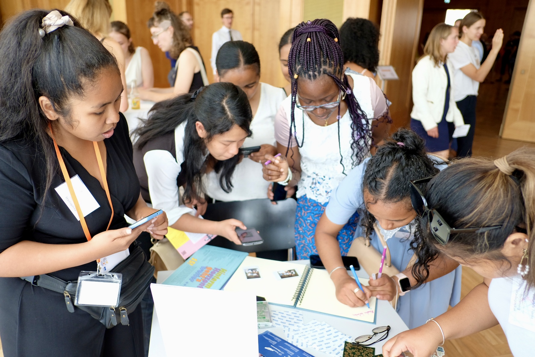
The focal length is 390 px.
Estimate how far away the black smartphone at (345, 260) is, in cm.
156.2
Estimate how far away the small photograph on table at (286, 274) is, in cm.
149.0
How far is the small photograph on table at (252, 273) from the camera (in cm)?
148.7
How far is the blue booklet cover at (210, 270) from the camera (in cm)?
150.5
